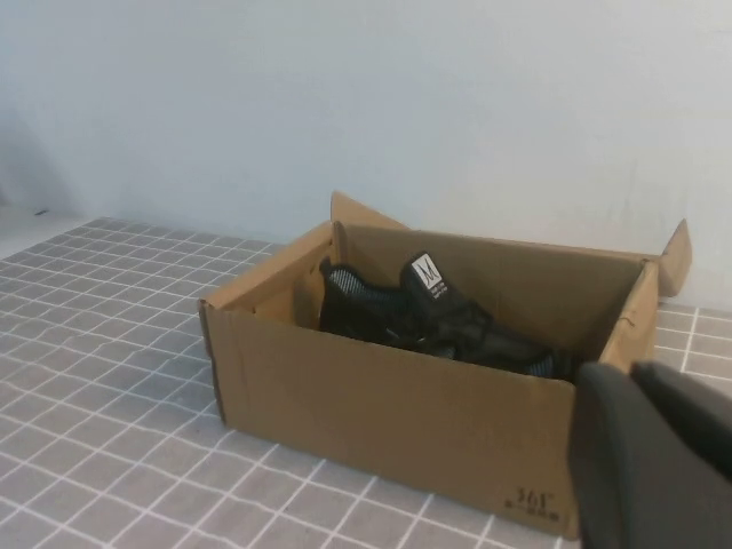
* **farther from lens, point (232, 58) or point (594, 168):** point (232, 58)
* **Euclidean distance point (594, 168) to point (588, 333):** 0.225 m
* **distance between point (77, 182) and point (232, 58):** 0.456 m
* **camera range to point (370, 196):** 0.922 m
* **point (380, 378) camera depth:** 0.496 m
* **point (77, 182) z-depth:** 1.227 m
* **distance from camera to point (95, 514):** 0.529 m
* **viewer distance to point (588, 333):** 0.616 m
